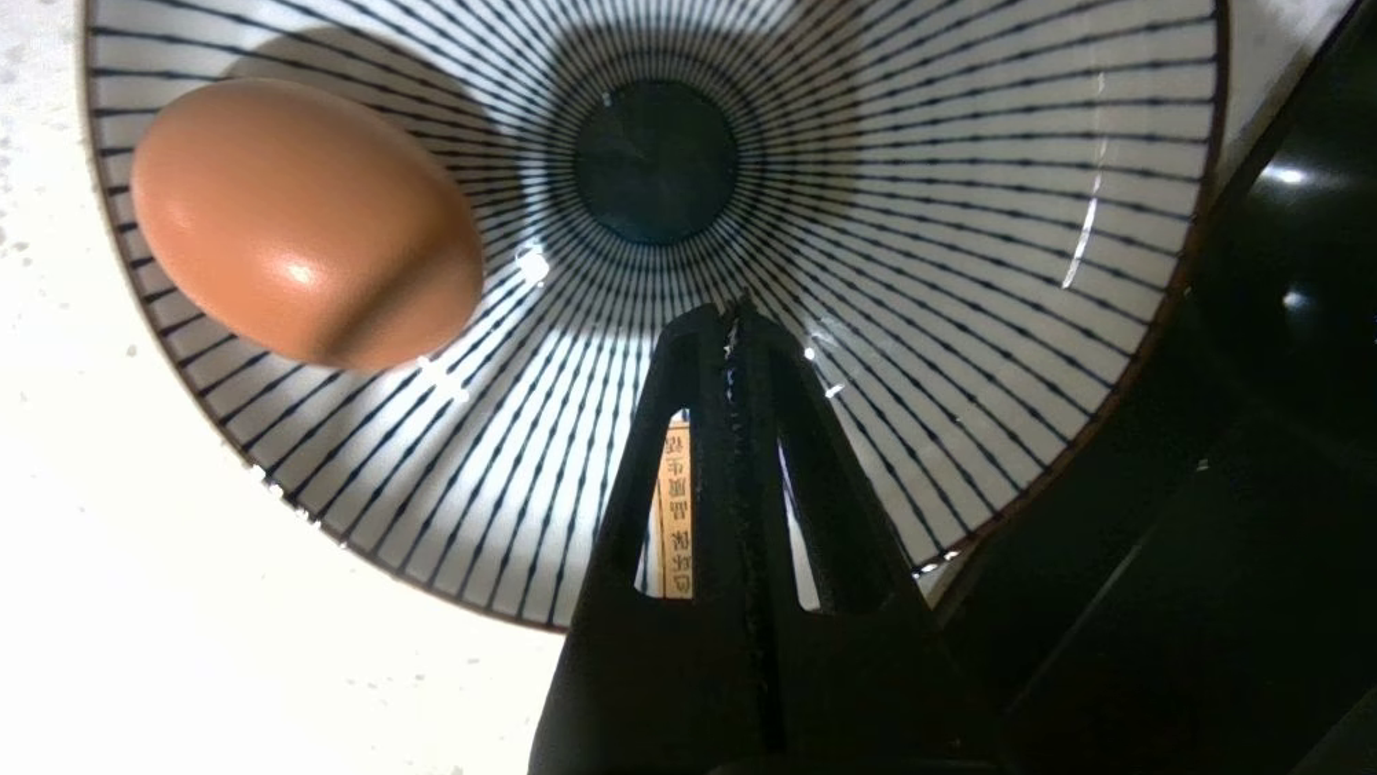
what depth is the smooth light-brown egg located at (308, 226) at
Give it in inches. 5.3 inches
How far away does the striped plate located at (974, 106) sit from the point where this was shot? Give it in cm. 15.4 centimeters
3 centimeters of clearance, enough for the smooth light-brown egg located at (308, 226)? no
